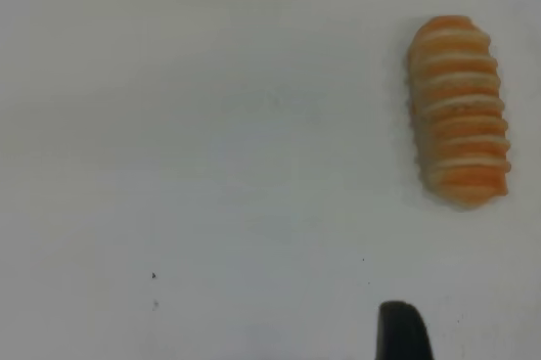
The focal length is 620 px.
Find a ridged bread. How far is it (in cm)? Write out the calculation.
Position in the image: (457, 108)
Opposite edges: (442, 15), (473, 207)
Size in the image = sqrt((473 - 442)^2 + (207 - 15)^2) = 194 px
Physical size ≈ 15.2 cm
Depth = focal length * physical size / size in the image = 620 * 15.2 / 194 = 48.6 cm
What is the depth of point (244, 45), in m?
0.510
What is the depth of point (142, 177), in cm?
47.7
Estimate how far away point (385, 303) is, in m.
0.452
